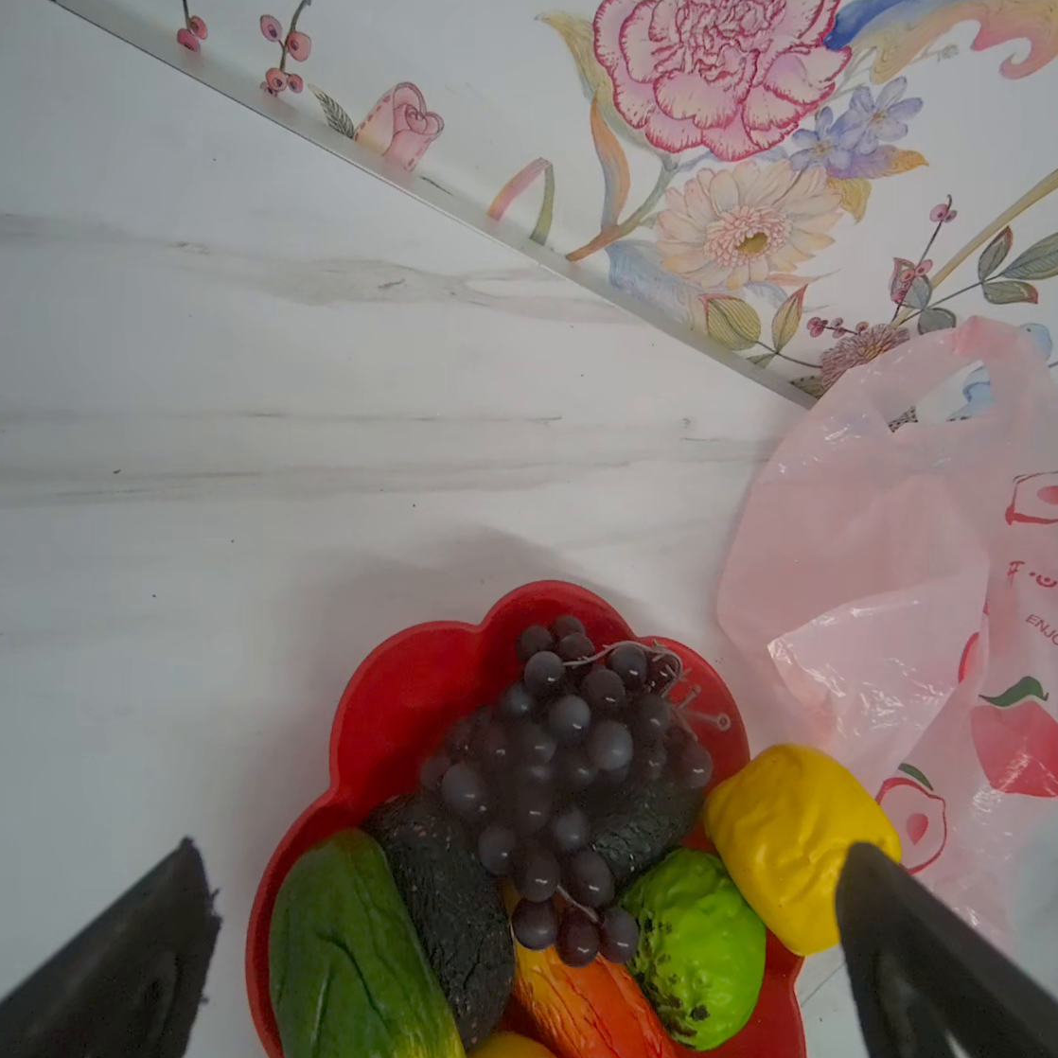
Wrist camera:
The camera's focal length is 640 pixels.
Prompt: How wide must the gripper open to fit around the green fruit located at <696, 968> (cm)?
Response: 5.4 cm.

